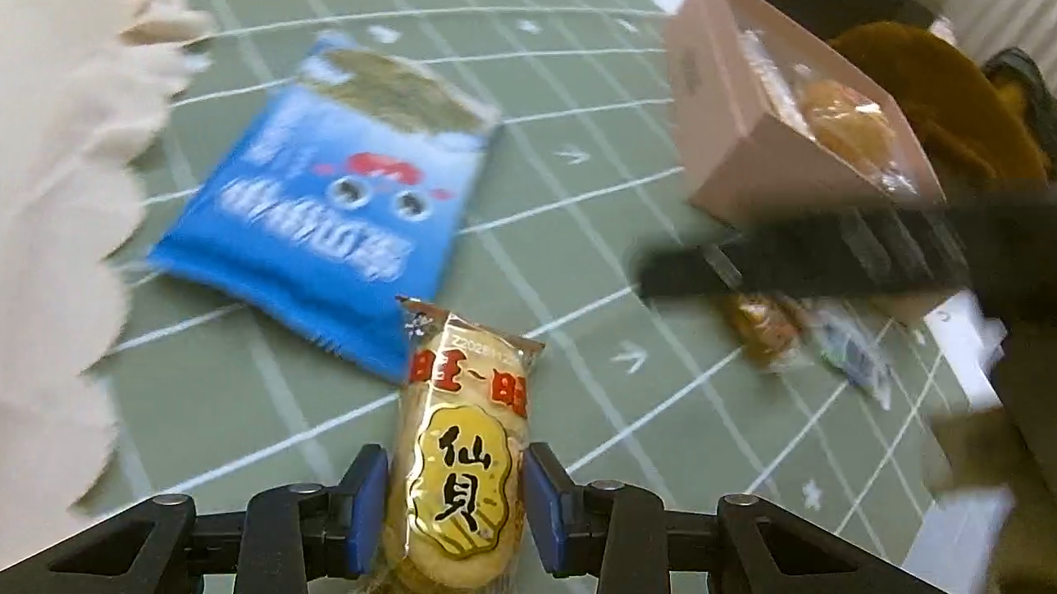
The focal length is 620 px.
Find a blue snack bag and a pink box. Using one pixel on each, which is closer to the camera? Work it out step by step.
Blue snack bag: pixel (325, 205), depth ≈ 20.6 cm
Pink box: pixel (760, 123), depth ≈ 25.6 cm
Depths: 20.6 < 25.6
Closer: blue snack bag
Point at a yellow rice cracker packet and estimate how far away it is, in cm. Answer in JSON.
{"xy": [461, 475], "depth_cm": 14.0}
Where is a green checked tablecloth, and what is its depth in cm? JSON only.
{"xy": [530, 43], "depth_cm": 33.8}
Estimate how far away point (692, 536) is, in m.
0.087
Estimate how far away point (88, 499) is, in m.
0.145
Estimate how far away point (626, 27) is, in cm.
39.7
